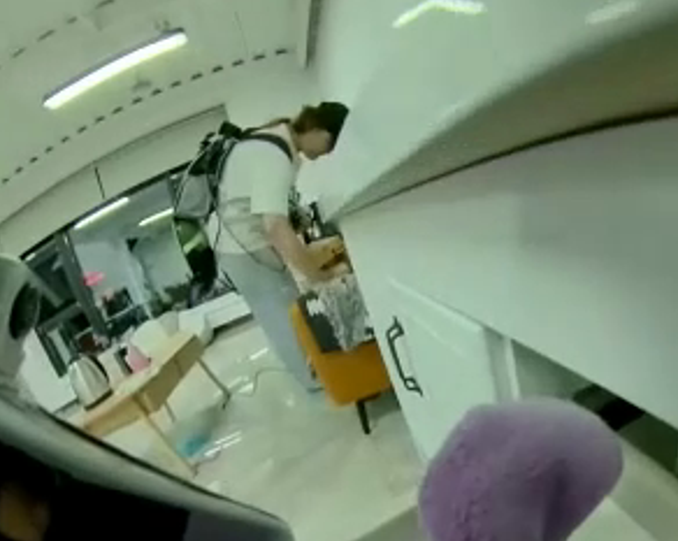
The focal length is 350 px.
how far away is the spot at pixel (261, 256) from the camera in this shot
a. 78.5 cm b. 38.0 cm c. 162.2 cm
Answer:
c
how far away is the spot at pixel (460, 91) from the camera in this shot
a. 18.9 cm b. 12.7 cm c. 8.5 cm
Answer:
c
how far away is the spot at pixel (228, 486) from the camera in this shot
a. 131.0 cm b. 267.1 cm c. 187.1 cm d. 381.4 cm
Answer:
a
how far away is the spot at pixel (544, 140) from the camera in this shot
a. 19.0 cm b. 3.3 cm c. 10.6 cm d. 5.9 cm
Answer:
c
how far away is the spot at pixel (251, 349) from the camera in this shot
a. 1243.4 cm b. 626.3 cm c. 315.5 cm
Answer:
c
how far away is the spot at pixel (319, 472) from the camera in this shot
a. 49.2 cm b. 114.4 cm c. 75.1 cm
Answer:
b
